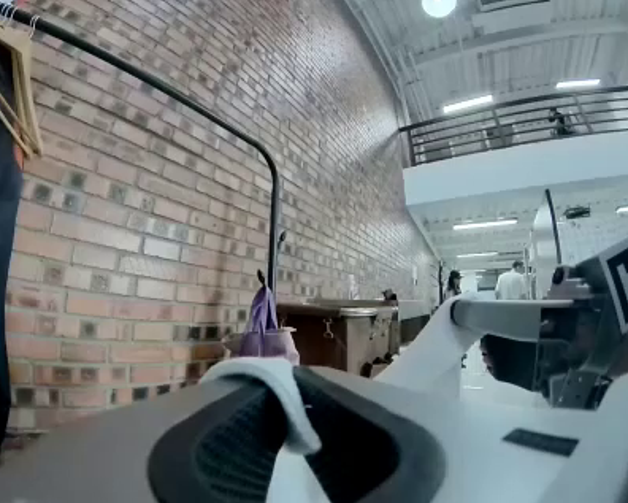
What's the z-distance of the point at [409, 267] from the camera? 355 centimetres.
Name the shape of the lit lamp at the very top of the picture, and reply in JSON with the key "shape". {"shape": "round"}
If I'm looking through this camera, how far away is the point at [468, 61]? 375 centimetres.
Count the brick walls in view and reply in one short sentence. There is one brick wall.
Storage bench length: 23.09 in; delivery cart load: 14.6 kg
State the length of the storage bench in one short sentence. The storage bench is 23.09 in long.
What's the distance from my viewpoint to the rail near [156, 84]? 42 centimetres.
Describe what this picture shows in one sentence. A wide-angle view from a gripper holding a strip of white material, with a tall brick wall and a black clothes rack on the left and a bright indoor space with an upper balcony on the right.
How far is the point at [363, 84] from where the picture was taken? 247 centimetres.
